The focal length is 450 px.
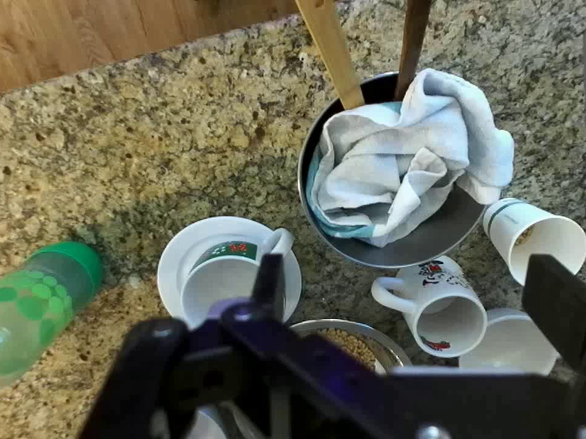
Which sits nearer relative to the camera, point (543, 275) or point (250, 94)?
point (543, 275)

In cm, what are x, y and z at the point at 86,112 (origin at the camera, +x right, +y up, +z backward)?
(-24.0, 12.5, -54.0)

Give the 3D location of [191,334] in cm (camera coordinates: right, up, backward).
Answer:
(-2.5, -2.9, -11.4)

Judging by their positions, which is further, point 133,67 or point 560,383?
point 133,67

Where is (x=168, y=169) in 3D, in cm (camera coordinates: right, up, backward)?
(-15.2, 6.2, -56.1)

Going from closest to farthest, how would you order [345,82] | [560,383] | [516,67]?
[560,383]
[345,82]
[516,67]

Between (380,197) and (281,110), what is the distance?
0.573ft

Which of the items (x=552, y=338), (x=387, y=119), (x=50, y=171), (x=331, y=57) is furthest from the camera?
(x=50, y=171)

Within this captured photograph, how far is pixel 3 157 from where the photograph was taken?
1.834ft

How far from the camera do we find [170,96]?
53.2 centimetres

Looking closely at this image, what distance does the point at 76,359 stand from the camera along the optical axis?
654 millimetres

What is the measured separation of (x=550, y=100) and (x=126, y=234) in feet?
1.809

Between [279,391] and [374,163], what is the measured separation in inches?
13.82

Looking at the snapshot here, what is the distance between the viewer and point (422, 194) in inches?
17.03

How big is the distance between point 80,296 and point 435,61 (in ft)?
1.614

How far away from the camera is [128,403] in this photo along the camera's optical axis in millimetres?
86

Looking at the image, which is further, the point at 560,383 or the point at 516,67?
the point at 516,67

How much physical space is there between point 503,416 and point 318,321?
468mm

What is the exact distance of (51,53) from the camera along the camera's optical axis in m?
1.299

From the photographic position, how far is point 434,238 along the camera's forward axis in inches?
18.59

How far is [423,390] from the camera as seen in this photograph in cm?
8.8

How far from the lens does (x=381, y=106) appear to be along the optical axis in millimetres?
394

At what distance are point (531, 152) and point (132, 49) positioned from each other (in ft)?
3.723
